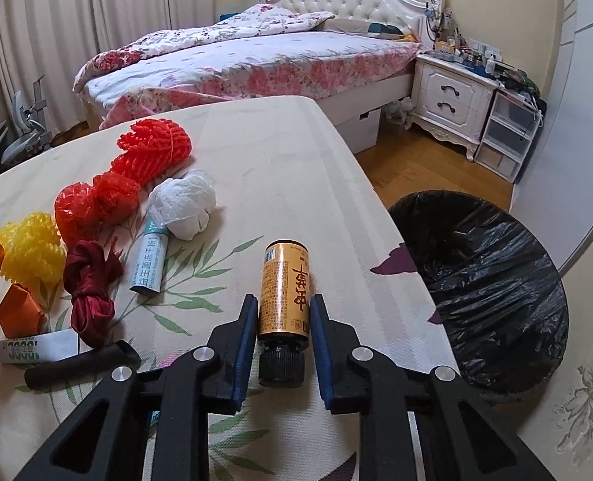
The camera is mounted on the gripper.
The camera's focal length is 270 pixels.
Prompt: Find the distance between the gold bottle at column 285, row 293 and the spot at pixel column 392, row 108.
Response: around 163 cm

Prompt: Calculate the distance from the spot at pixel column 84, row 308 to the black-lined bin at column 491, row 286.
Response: around 41 cm

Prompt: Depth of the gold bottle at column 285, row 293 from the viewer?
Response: around 12 cm

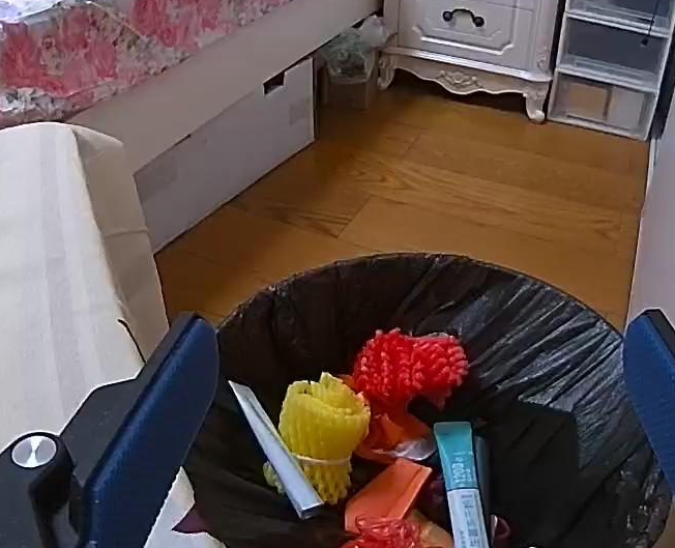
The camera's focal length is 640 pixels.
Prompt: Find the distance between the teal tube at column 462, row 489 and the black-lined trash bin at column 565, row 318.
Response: around 13 cm

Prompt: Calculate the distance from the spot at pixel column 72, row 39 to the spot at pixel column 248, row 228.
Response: around 63 cm

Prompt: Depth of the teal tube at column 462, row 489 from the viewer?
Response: around 37 cm

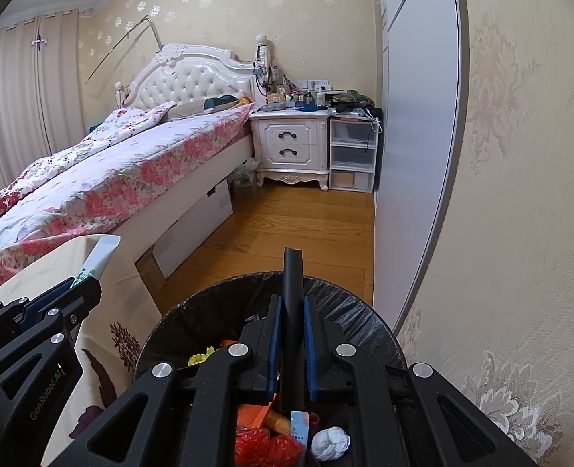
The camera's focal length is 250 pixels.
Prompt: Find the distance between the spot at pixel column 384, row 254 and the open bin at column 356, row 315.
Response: around 64 cm

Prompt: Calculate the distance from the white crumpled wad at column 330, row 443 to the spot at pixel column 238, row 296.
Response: around 21 cm

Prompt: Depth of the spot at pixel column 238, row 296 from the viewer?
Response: around 31 cm

